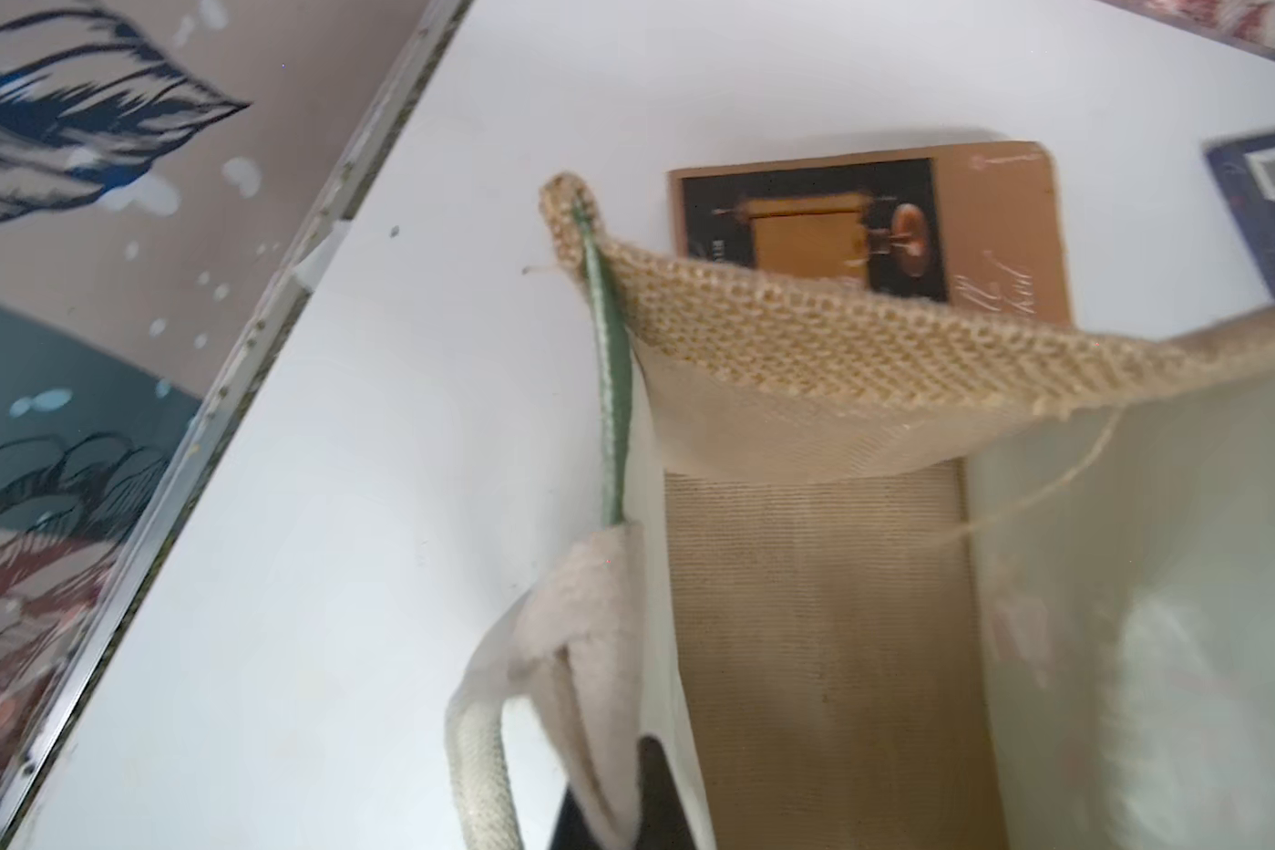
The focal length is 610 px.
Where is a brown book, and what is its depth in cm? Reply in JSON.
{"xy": [919, 222], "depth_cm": 33.5}
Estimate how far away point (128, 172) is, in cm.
28.2
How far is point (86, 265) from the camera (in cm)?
27.8
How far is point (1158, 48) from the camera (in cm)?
39.3
